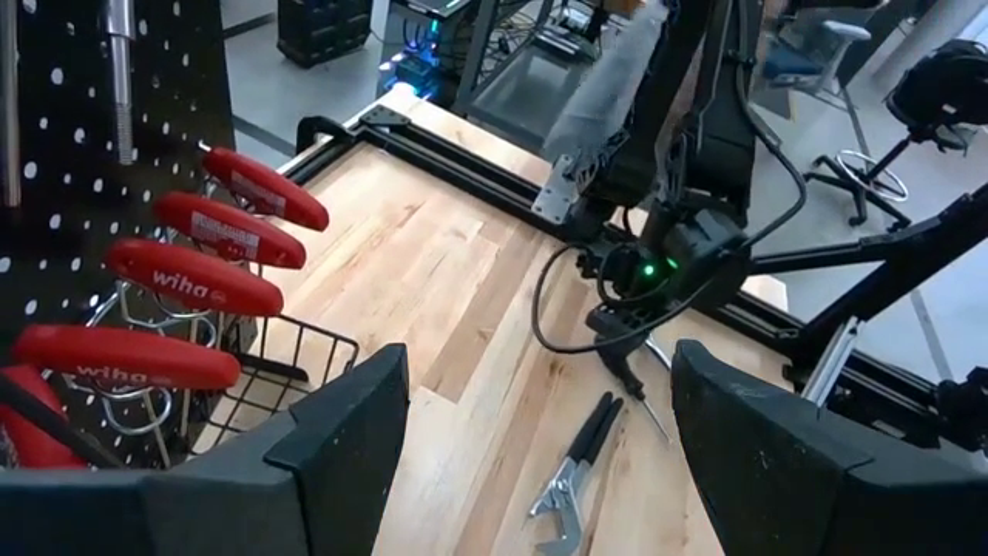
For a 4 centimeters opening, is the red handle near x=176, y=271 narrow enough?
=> Yes
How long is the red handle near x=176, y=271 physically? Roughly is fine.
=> 8 centimeters
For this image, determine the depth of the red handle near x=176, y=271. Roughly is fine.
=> 22 centimeters
